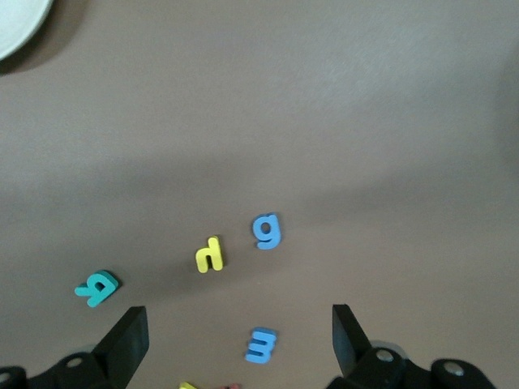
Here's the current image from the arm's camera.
**Question:** What distance along the pointing axis separates the jaws from the small blue letter at pixel [269, 237]? Reply in plain English.
**Answer:** About 13 cm.

**Question:** To center the small blue letter at pixel [269, 237] on the gripper's axis, what sideways and vertical motion is required? Reply in plain English.
**Answer:** 2 cm right and 1 cm up should do it.

